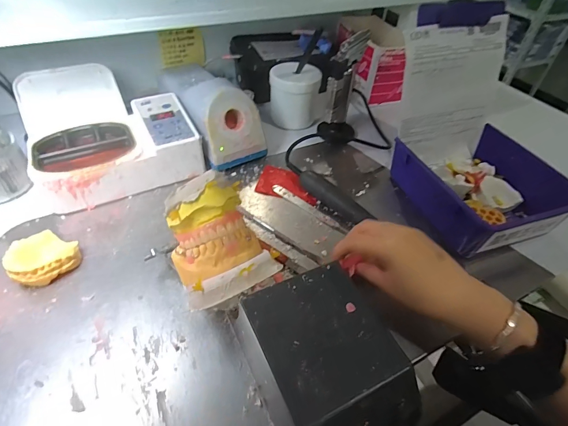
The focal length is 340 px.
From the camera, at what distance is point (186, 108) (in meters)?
0.463

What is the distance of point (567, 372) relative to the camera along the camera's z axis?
0.802 ft

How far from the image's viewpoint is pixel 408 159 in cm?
41.5

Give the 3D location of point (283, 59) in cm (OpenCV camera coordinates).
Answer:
(-0.1, -26.7, 58.8)

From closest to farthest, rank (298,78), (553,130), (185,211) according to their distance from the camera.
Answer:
(185,211), (298,78), (553,130)

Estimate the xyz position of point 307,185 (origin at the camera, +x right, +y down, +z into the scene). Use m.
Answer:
(0.031, -0.035, 0.432)

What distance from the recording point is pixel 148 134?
1.371 feet

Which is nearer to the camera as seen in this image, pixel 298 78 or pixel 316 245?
pixel 316 245

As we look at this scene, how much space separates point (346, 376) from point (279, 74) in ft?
1.440

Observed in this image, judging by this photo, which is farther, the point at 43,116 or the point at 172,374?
the point at 43,116

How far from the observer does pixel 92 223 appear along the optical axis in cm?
39.2

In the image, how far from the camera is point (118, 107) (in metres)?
0.491

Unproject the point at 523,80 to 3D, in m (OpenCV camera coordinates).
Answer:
(1.628, -0.901, 2.294)

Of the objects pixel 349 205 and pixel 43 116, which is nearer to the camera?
pixel 349 205

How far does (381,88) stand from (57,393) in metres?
0.591

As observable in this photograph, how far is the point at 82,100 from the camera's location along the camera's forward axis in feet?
1.576

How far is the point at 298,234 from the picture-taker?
0.394m

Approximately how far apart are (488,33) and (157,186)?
45.1cm

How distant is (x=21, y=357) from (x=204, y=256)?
18.5 centimetres

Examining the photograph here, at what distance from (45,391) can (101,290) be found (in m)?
0.091

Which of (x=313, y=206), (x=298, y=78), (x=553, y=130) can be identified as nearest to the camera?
(x=313, y=206)

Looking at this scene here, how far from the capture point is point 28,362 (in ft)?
0.923

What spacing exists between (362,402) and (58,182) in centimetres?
36.7
